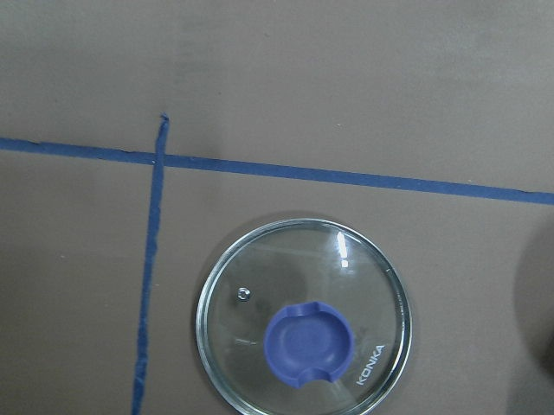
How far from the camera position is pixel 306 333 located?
285 mm

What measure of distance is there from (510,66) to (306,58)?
0.17m

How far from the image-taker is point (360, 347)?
0.33m

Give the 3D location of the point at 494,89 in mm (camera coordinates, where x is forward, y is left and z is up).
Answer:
(334, -181, 100)

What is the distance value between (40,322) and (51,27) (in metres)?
0.24

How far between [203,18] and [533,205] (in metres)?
0.31

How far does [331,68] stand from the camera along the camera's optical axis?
1.088 ft

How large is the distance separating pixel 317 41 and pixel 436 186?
15.5 centimetres

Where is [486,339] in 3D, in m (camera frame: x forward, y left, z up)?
(0.335, -0.175, -0.108)

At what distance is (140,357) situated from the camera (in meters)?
0.33

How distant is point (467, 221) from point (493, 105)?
0.10 m

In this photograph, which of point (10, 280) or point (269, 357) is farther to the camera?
point (10, 280)

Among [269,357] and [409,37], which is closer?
[269,357]

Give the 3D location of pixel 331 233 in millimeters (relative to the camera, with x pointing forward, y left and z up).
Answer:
(331, -45, -19)

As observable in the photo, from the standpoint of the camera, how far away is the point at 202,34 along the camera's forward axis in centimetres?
32.9

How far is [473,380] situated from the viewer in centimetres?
33.4

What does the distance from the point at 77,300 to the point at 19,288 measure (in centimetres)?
4.8

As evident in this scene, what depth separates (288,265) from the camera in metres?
0.33

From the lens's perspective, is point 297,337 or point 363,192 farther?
point 363,192

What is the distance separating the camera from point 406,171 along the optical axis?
1.093 feet

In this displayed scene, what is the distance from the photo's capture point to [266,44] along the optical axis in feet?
1.08
